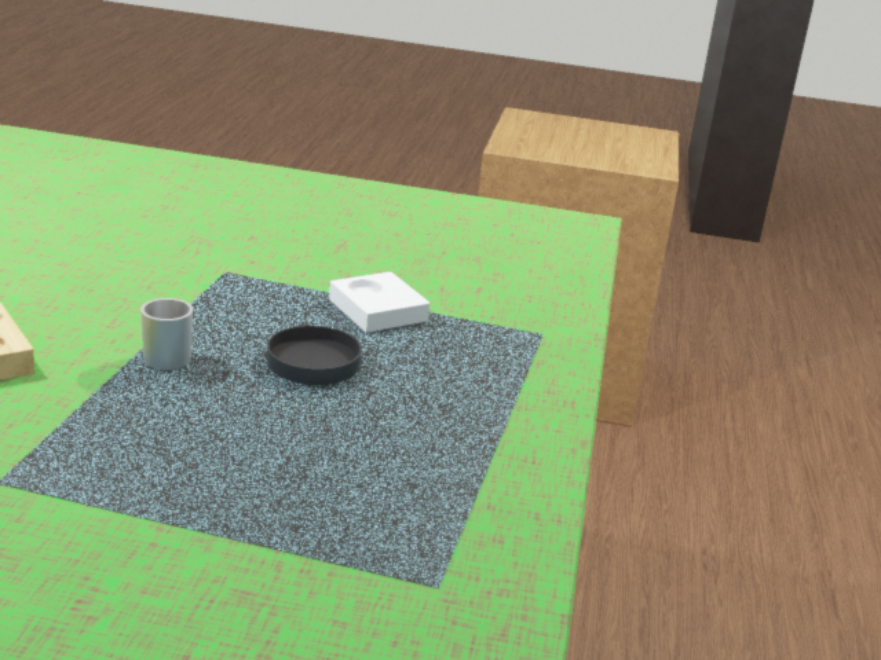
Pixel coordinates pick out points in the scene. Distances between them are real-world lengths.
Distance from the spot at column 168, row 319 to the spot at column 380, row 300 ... 0.237 metres
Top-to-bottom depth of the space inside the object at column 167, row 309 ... 0.049 metres
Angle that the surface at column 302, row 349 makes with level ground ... 0°
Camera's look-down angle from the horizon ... 26°
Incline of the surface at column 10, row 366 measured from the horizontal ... 90°
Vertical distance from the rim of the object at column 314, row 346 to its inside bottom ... 0.013 metres
